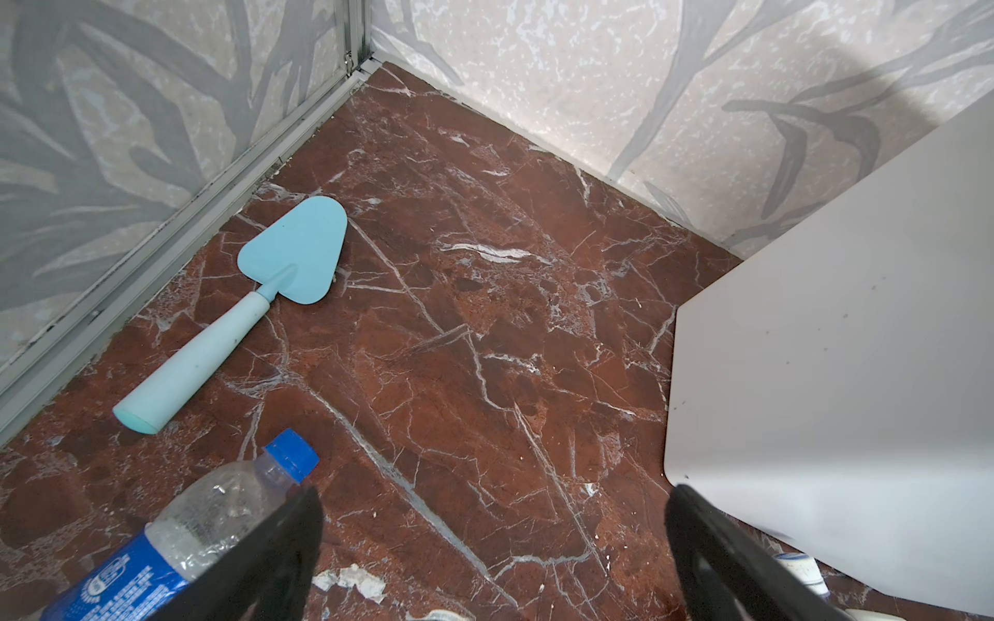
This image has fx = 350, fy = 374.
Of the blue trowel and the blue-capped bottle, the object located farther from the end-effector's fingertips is the blue trowel.
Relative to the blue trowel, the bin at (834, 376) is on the right in the image.
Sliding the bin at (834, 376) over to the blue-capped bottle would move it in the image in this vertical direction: down.
